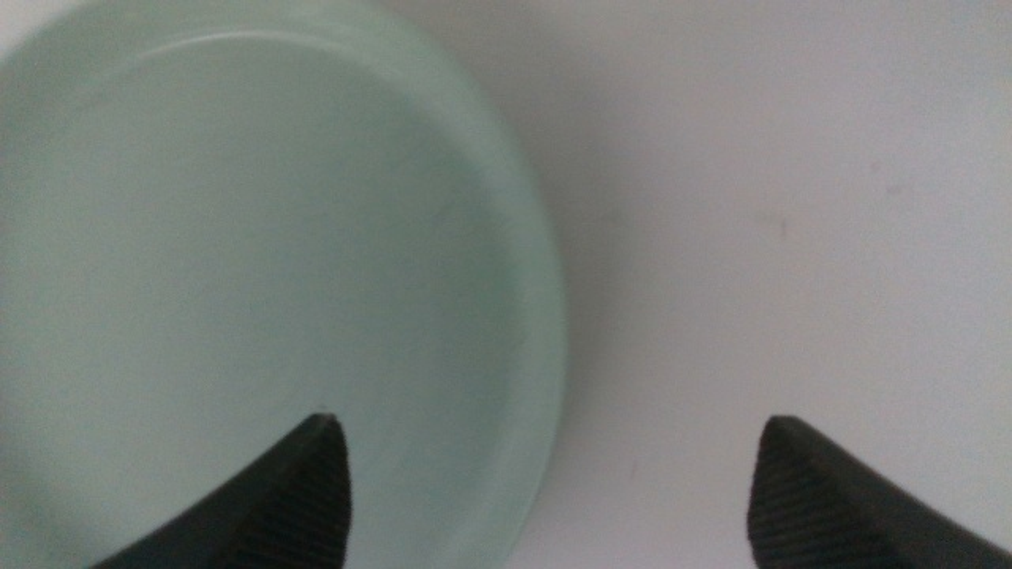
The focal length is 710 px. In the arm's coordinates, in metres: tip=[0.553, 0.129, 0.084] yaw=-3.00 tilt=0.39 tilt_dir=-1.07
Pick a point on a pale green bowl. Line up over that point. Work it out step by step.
Pale green bowl: at (279, 261)
Going straight down, the gripper lands at: (571, 404)
Error right in the picture ≈ -0.080 m
Error up in the picture ≈ 0.039 m
Picture right, in the arm's axes = (cos(yaw), sin(yaw)) = (cos(-3.00), sin(-3.00)) = (-0.990, -0.141)
Picture up, in the arm's axes = (-sin(yaw), cos(yaw)) = (0.141, -0.990)
Move = error right × picture right + error up × picture up = -0.080 × (-0.990, -0.141) + 0.039 × (0.141, -0.990) = (0.085, -0.027) m
New position = tip + move = (0.553, 0.129) + (0.085, -0.027) = (0.638, 0.102) m
Length of the move = √(0.085² + (-0.027)²) = 0.089 m
Lined up before moving (within 0.02 m)? 0.089 ≥ 0.02, so no
